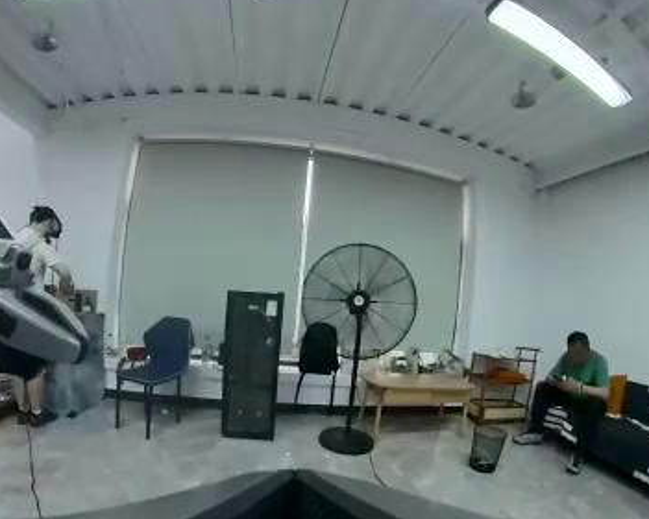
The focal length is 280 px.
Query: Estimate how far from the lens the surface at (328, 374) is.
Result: 2.379 m
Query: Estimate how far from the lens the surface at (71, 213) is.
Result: 2.182 m
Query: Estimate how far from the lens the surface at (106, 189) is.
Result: 2.299 m
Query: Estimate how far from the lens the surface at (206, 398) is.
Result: 2.138 m
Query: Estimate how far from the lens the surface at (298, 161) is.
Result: 2.905 m
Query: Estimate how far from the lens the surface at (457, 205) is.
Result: 3.221 m
